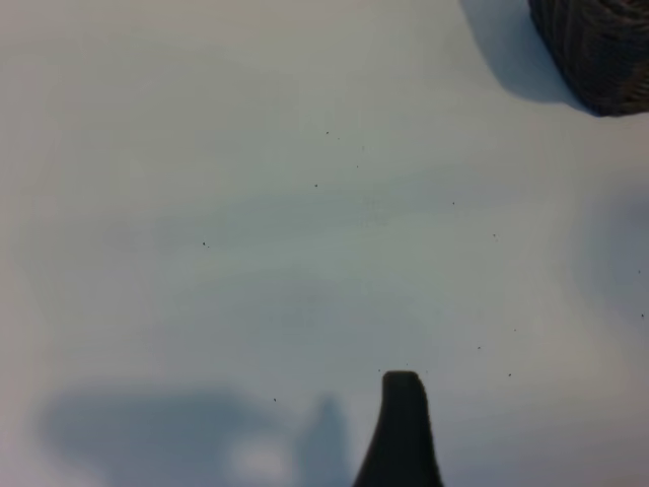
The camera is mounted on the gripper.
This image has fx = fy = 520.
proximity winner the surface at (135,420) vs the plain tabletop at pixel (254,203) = the surface at (135,420)
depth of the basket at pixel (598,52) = 40.3 centimetres
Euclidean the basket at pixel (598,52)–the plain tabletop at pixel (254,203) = 28.7 centimetres
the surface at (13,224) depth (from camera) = 38.2 centimetres
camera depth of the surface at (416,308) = 36.3 centimetres
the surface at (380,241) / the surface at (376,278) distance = 2.9 centimetres
